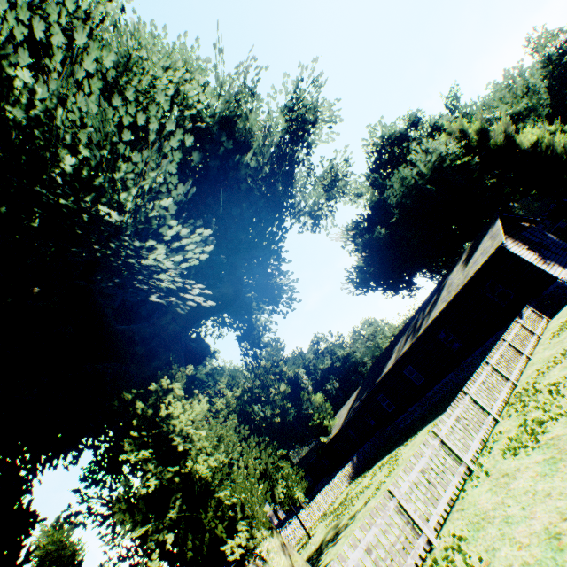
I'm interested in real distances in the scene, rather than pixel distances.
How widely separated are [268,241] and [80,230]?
11.1 meters

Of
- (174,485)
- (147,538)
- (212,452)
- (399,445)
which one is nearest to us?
(147,538)

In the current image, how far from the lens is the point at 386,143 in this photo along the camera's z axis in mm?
41406

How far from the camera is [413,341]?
2262 centimetres

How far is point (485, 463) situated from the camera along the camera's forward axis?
7562 millimetres

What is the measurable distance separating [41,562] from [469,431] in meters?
23.1

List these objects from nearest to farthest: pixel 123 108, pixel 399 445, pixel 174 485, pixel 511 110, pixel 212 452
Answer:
pixel 174 485 → pixel 212 452 → pixel 123 108 → pixel 399 445 → pixel 511 110

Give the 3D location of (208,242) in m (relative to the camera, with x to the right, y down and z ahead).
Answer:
(-4.02, -2.21, 15.23)

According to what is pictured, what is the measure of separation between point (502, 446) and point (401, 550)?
12.8 feet

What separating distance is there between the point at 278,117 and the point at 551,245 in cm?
2301

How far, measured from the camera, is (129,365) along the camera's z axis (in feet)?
47.3

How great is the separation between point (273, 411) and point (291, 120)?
35.6 metres

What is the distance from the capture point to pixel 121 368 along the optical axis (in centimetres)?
2211

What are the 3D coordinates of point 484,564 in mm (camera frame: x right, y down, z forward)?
(3243, 4546, 4582)

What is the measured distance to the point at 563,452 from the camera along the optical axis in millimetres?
5340

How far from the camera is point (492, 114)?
34.2 m

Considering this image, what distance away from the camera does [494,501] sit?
5785 mm

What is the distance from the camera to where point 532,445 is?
6.40 meters

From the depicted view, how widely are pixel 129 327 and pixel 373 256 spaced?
28906 millimetres

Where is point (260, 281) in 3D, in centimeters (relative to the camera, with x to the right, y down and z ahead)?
(-159, -16, 1994)

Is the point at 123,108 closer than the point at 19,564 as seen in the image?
Yes
